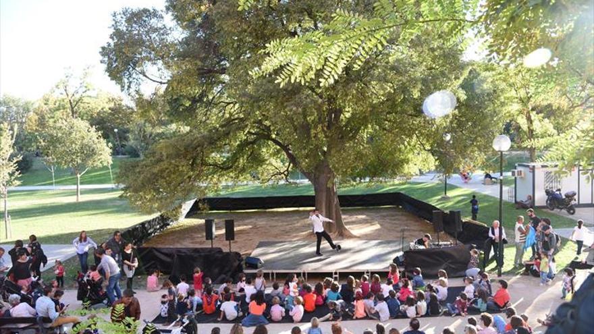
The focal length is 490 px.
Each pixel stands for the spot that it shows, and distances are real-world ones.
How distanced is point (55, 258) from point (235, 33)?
11.4m

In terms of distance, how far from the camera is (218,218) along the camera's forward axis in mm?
29641

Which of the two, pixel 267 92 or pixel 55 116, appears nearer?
pixel 267 92

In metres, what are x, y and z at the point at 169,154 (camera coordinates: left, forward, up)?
(5.31, 20.52, 0.51)

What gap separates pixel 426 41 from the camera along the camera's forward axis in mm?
16859

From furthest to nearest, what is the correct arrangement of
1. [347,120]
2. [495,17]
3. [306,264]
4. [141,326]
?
[347,120] → [306,264] → [141,326] → [495,17]

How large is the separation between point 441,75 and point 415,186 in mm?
22217

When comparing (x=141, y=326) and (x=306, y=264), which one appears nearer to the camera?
(x=141, y=326)

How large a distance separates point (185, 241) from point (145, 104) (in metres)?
6.56

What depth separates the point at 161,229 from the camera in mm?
25656

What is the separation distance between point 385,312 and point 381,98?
28.5ft

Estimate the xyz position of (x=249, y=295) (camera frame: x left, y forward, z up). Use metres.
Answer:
(1.23, 12.74, -3.33)

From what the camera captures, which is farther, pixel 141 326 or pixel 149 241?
pixel 149 241

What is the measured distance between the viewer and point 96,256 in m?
13.9

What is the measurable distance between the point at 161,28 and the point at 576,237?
58.6 feet

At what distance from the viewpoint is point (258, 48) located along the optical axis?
1842 cm

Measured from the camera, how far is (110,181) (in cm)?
5462

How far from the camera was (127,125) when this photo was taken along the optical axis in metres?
58.0

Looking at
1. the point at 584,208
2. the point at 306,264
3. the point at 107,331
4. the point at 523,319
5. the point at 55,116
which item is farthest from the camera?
the point at 55,116

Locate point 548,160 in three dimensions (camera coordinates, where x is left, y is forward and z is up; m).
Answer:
(-1.78, 3.47, 0.04)

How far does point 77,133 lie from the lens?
38.3m

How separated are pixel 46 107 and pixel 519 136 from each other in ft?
191

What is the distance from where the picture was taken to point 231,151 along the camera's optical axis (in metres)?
24.0
